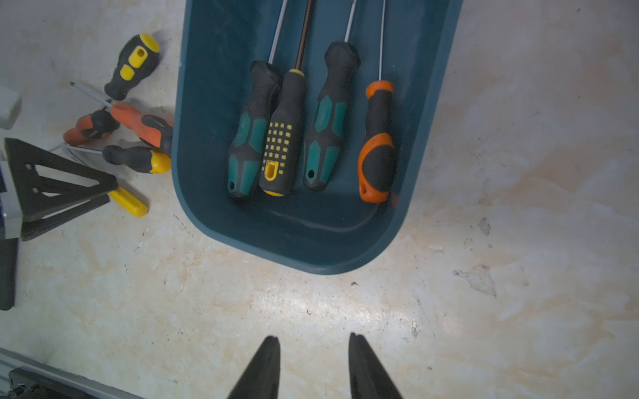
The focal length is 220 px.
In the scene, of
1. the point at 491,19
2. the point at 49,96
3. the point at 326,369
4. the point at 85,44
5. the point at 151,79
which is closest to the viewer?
the point at 491,19

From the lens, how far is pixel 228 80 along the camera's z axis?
0.604 feet

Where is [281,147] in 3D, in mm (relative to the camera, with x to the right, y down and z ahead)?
(-27, -46, 176)

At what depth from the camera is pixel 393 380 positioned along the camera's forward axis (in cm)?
18.9

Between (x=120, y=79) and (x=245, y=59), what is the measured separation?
15.7 centimetres

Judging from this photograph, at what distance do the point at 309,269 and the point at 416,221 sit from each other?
96mm

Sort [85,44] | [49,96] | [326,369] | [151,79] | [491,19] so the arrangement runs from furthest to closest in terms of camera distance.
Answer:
[49,96]
[85,44]
[151,79]
[326,369]
[491,19]

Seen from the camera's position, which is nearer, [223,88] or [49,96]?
[223,88]

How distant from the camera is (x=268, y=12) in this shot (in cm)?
19.4

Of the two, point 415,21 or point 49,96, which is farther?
point 49,96

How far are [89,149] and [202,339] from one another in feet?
0.870

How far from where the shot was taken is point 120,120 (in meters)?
0.236

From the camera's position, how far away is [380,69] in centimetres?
16.9

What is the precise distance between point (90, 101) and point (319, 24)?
1.003 feet

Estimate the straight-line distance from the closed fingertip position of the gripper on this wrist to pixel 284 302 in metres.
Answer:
0.129

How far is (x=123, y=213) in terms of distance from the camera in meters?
0.279

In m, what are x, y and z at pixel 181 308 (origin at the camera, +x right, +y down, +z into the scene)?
(-0.154, 0.105, 0.259)

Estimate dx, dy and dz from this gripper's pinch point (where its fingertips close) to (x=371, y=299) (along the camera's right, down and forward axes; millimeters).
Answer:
(48, 19, 95)

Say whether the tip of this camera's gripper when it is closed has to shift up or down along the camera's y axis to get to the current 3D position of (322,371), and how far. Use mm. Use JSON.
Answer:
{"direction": "down", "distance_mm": 89}

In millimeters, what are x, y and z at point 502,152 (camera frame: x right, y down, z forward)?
(129, -38, 154)

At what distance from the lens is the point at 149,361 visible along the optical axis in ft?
0.928

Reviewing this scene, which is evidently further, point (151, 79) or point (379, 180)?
point (151, 79)

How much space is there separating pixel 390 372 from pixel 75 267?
0.428 metres

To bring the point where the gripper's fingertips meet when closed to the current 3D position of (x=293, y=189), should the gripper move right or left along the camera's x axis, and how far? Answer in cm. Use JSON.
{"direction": "left", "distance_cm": 2.0}

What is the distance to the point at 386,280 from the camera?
0.185m

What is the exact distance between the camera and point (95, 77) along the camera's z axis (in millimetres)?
277

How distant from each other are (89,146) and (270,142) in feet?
0.919
